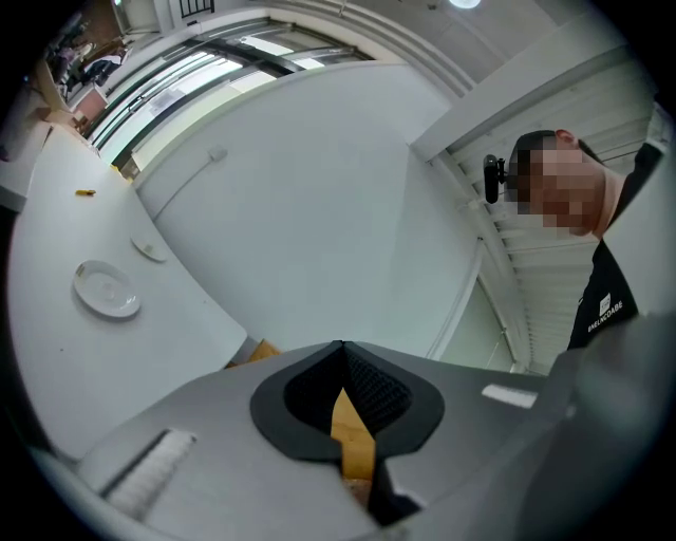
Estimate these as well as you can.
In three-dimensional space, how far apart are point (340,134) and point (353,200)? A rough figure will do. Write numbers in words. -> fifty-three centimetres
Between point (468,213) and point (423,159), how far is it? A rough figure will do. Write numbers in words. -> seventy centimetres
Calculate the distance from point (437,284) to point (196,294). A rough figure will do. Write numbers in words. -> one hundred forty-eight centimetres
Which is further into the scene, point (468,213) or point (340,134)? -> point (468,213)
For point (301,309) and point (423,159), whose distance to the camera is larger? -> point (423,159)
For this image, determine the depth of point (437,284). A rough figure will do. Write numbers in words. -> one hundred fourteen centimetres
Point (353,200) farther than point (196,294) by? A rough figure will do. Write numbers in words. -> forty-seven centimetres
